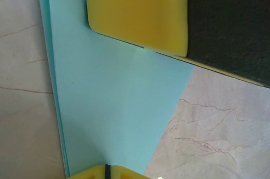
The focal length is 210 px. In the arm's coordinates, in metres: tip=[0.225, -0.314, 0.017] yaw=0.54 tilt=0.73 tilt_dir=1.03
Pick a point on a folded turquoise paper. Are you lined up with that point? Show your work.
Folded turquoise paper: at (109, 104)
Spot straight below the gripper: (103, 175)
Offset right in the image ~ 0.003 m
Offset up in the image ~ 0.033 m
Image right, in the arm's axes = (cos(yaw), sin(yaw)) = (cos(0.54), sin(0.54)) = (0.858, 0.514)
Image up, in the arm's axes = (-sin(yaw), cos(yaw)) = (-0.514, 0.858)
Move = offset right * image right + offset up * image up = 0.003 * (0.858, 0.514) + 0.033 * (-0.514, 0.858) = (-0.014, 0.030) m
New position = tip + move = (0.225, -0.314) + (-0.014, 0.030) = (0.211, -0.284) m
Distance to move = sqrt((-0.014)**2 + 0.030**2) = 0.033 m
Lined up (within 0.02 m)? 0.033 >= 0.02, so no
